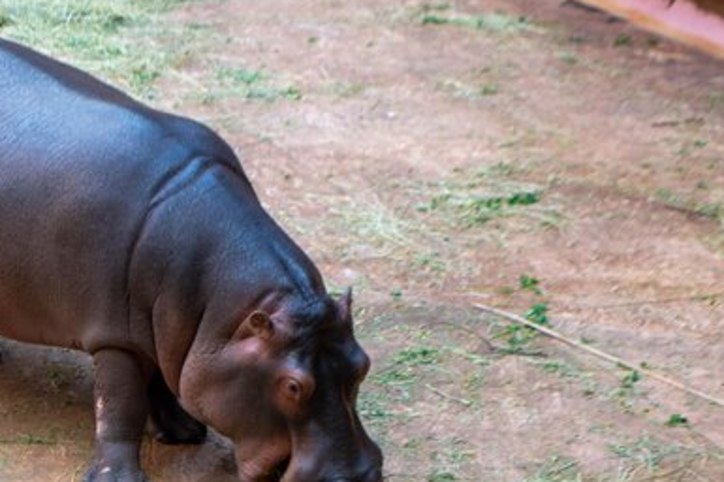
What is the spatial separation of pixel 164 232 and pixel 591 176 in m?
3.19

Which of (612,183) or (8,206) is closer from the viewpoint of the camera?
(8,206)

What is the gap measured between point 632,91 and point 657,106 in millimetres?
247

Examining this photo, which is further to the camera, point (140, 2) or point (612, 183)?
point (140, 2)

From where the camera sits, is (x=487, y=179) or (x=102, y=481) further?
(x=487, y=179)

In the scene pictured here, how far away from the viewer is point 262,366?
155 inches

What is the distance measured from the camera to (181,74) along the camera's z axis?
7.61 meters

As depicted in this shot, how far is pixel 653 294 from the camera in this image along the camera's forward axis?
572cm

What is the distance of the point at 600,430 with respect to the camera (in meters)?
4.69

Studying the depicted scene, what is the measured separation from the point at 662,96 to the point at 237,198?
430 centimetres

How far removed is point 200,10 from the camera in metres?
8.71

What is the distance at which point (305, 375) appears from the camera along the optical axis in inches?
152

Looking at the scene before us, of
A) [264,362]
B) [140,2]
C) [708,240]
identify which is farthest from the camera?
[140,2]

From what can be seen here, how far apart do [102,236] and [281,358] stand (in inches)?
26.0

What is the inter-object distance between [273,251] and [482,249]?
2.04m

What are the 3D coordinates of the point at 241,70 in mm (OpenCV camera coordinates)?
(-643, -909, 7773)

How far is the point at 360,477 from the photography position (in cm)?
398

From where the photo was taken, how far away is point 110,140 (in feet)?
14.1

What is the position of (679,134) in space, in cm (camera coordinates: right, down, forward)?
(160, -54, 744)

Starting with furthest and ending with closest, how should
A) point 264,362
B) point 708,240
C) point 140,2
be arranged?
point 140,2 → point 708,240 → point 264,362

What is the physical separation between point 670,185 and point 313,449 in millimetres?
3346

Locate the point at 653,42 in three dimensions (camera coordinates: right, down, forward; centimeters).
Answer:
(176, -120, 887)

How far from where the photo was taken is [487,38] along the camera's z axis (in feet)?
28.5
